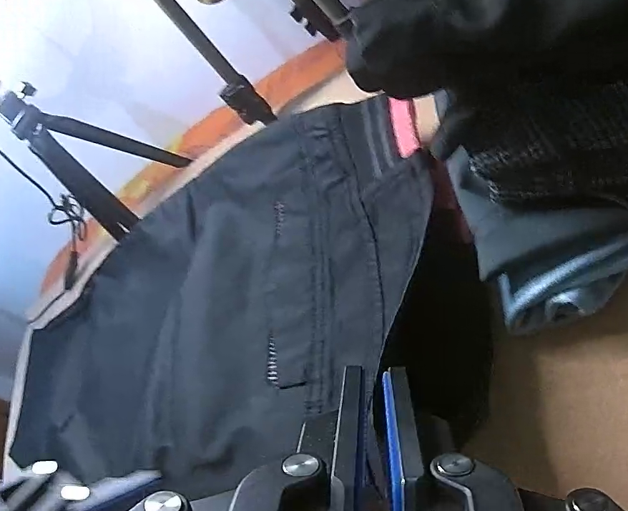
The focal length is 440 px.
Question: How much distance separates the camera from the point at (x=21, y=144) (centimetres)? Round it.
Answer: Maybe 52 cm.

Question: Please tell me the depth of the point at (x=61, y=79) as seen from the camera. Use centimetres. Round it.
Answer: 41 cm, roughly.

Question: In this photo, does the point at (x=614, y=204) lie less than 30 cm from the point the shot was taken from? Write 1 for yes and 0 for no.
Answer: 1

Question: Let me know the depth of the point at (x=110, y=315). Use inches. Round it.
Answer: The point at (x=110, y=315) sits about 15 in away.

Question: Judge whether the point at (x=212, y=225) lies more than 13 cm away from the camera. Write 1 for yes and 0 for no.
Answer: 1

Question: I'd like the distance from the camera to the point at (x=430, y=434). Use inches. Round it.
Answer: Roughly 4 in from the viewpoint.

